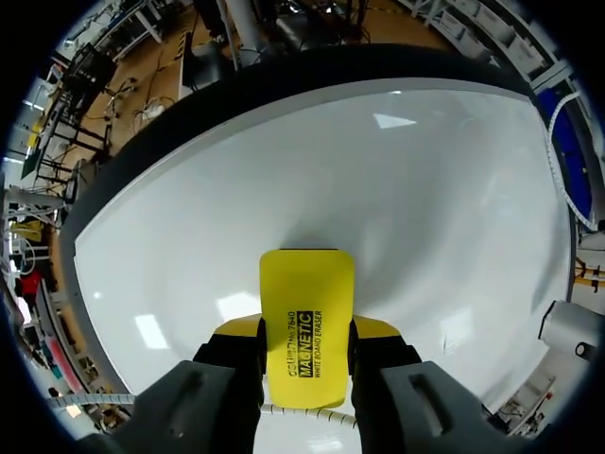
Query: Looking at this photo, what's the depth of the whiteboard near (425, 189)?
Result: 129 millimeters
Query: The eraser near (307, 285): less than 43 millimeters from camera?
Result: no
Query: Distance of pixel (216, 143) from the lens?
Result: 135 millimeters
Query: What is the distance between the camera and pixel (263, 171)?
Result: 133 millimeters
Query: Distance of pixel (441, 245) from the lens?
Result: 128 millimeters
Query: What's the depth of pixel (441, 88) in this frame?
Result: 127 millimeters
Query: What's the camera's distance to pixel (366, 288)?
Result: 130 millimeters
